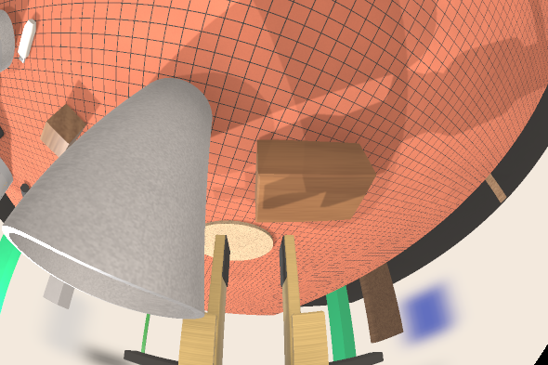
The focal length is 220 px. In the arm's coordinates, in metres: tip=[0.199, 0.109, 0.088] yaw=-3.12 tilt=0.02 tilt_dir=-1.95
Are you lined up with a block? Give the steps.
Block: pixel (309, 180)
Going straight down, the gripper lands at: (254, 173)
Offset right in the image ≈ 0.033 m
Offset up in the image ≈ 0.029 m (measured parallel to the ground, though from here the point appears below the landing spot)
Image right, in the arm's axes = (cos(yaw), sin(yaw)) = (cos(-3.12), sin(-3.12)) = (-1.000, -0.022)
Image up, in the arm's axes = (-sin(yaw), cos(yaw)) = (0.022, -1.000)
Move = offset right · image right + offset up · image up = 0.033 · (-1.000, -0.022) + 0.029 · (0.022, -1.000) = (-0.032, -0.030) m
Goal = tip + move = (0.199, 0.109) + (-0.032, -0.030) = (0.167, 0.079) m
Distance to move = √((-0.032)² + (-0.030)²) = 0.044 m
Lined up (within 0.02 m)? 0.044 ≥ 0.02, so no
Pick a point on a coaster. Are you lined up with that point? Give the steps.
Coaster: pixel (240, 239)
Going straight down, the gripper lands at: (254, 173)
Offset right in the image ≈ -0.016 m
Offset up in the image ≈ -0.103 m
Image right, in the arm's axes = (cos(yaw), sin(yaw)) = (cos(-3.12), sin(-3.12)) = (-1.000, -0.022)
Image up, in the arm's axes = (-sin(yaw), cos(yaw)) = (0.022, -1.000)
Move = offset right · image right + offset up · image up = -0.016 · (-1.000, -0.022) + (-0.103) · (0.022, -1.000) = (0.014, 0.103) m
Goal = tip + move = (0.199, 0.109) + (0.014, 0.103) = (0.213, 0.212) m
Distance to move = √(0.014² + 0.103²) = 0.104 m
Lined up (within 0.02 m)? 0.104 ≥ 0.02, so no
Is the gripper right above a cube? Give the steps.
Cube: pixel (62, 130)
Going straight down, the gripper lands at: (254, 173)
Offset right in the image ≈ -0.141 m
Offset up in the image ≈ 0.064 m
Image right, in the arm's axes = (cos(yaw), sin(yaw)) = (cos(-3.12), sin(-3.12)) = (-1.000, -0.022)
Image up, in the arm's axes = (-sin(yaw), cos(yaw)) = (0.022, -1.000)
Move = offset right · image right + offset up · image up = -0.141 · (-1.000, -0.022) + 0.064 · (0.022, -1.000) = (0.142, -0.061) m
Goal = tip + move = (0.199, 0.109) + (0.142, -0.061) = (0.341, 0.048) m
Distance to move = √(0.142² + (-0.061)²) = 0.155 m
Lined up (within 0.02 m)? 0.155 ≥ 0.02, so no
